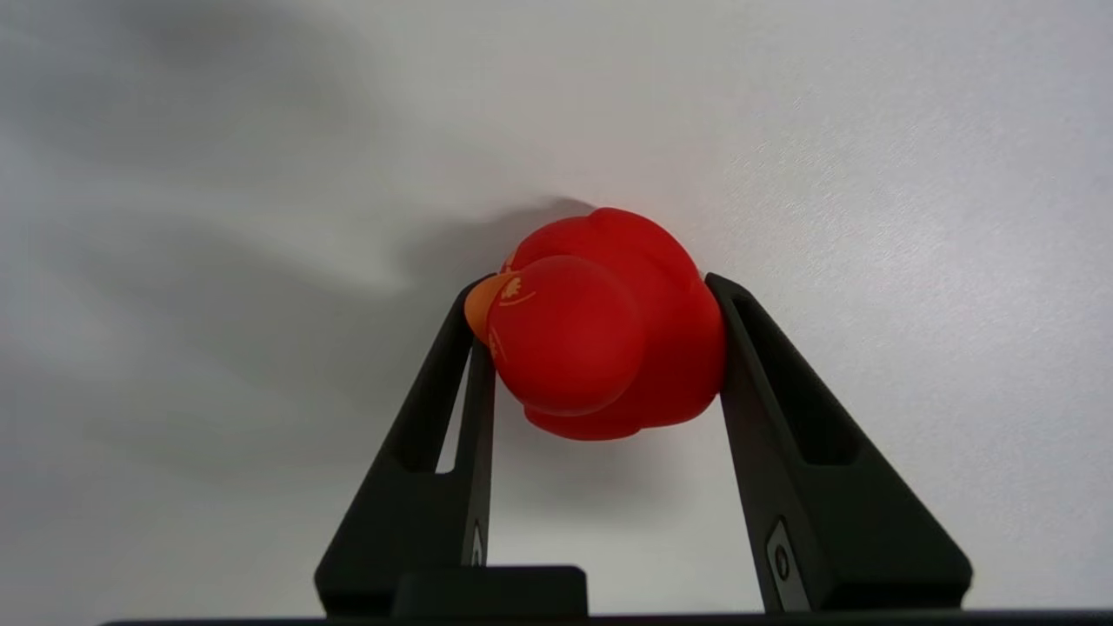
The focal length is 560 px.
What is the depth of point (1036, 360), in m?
0.131
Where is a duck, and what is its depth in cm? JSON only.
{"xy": [593, 316], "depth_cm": 10.2}
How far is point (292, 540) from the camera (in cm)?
14.7
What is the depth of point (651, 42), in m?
0.119
